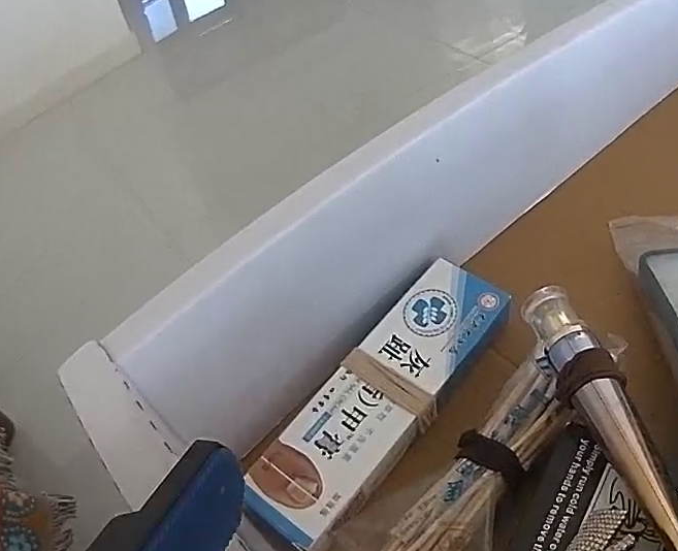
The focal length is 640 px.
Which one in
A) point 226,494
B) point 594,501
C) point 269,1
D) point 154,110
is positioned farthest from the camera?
point 269,1

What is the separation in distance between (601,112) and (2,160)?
1.836m

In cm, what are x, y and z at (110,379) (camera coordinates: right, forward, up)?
(-7.8, 20.3, -3.4)

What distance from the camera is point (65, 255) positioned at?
134.2 cm

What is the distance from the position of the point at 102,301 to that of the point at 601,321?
1.114 meters

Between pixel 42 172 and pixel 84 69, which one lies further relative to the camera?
pixel 84 69

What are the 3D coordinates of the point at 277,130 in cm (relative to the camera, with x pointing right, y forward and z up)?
(-15.4, 147.4, 33.7)

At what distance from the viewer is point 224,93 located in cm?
164.4

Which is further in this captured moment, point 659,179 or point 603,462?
point 659,179

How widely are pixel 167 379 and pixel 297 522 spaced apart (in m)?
0.073

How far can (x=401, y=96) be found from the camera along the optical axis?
4.789 ft

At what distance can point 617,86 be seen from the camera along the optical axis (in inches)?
12.97

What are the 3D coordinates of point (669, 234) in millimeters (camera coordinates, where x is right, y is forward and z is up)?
(173, 304, 22)

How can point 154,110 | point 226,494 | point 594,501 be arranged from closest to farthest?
point 226,494 → point 594,501 → point 154,110

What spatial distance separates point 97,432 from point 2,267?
139.1cm

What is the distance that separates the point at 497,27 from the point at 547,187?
4.746 ft

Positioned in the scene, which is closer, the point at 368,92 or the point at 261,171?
the point at 261,171

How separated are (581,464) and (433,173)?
0.445 feet

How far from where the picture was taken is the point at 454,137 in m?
0.265

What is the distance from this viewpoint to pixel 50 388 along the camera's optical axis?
1.097 meters

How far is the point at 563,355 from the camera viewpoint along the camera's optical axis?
0.227 m

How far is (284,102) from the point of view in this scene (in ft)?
5.081

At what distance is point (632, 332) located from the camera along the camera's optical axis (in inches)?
10.81
